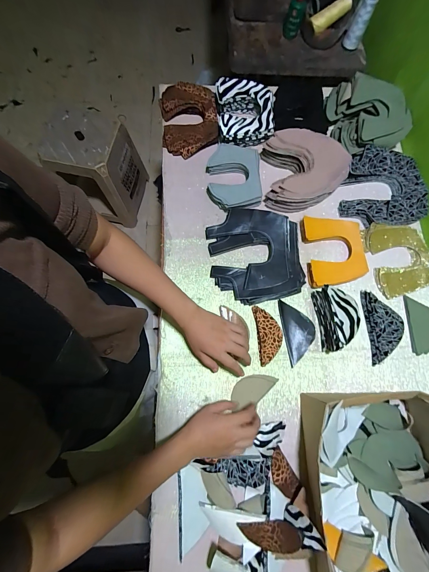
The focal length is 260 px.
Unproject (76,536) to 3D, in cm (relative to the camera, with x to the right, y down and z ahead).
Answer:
(-15.8, 28.7, 29.9)

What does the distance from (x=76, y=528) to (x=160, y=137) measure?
164.8 cm

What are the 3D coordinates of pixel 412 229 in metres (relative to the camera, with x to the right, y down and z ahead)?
(0.450, -0.128, 0.593)

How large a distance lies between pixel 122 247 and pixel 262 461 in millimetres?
447

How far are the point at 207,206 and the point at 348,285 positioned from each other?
0.36m

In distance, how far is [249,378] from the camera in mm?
515

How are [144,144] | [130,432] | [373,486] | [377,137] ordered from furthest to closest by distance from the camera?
1. [144,144]
2. [377,137]
3. [130,432]
4. [373,486]

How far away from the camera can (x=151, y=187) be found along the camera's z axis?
1375 millimetres

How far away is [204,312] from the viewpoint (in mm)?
466

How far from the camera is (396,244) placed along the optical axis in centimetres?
59.4

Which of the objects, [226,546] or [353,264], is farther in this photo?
[353,264]

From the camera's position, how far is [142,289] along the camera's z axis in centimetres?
42.1

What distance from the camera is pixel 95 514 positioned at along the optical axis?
12.56 inches

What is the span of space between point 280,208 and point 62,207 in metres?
0.46

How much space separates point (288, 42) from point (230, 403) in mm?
968

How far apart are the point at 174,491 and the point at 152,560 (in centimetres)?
10.8

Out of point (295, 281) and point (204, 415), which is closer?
point (204, 415)

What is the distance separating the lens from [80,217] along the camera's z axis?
1.031 ft

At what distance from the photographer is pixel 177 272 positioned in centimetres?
56.4

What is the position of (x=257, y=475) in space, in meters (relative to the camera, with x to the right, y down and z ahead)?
(0.078, 0.340, 0.467)

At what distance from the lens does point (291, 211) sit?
0.60m

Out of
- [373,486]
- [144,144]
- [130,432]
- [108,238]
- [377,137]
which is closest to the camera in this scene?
[108,238]

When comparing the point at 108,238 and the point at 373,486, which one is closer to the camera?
the point at 108,238
